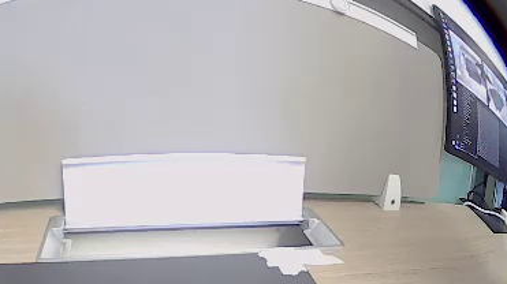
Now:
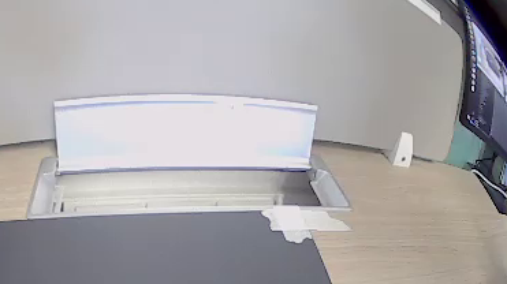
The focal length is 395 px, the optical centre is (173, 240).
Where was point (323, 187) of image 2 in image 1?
[315, 233]
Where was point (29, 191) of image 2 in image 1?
[38, 242]
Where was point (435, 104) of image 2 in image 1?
[418, 139]
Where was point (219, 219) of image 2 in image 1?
[218, 259]
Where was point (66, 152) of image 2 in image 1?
[73, 211]
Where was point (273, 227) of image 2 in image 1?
[270, 264]
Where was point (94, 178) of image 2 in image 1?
[100, 235]
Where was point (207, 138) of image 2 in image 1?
[204, 196]
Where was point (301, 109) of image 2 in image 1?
[291, 162]
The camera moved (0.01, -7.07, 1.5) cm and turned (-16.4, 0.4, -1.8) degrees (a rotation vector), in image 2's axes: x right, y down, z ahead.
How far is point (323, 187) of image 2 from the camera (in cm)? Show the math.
Match in image 1: (315, 233)
Lens distortion: too large to triangulate
Depth by eye ≈ 42.8 cm
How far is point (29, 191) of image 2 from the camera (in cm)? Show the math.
Match in image 1: (38, 242)
Lens distortion: too large to triangulate
Depth by eye ≈ 39.2 cm
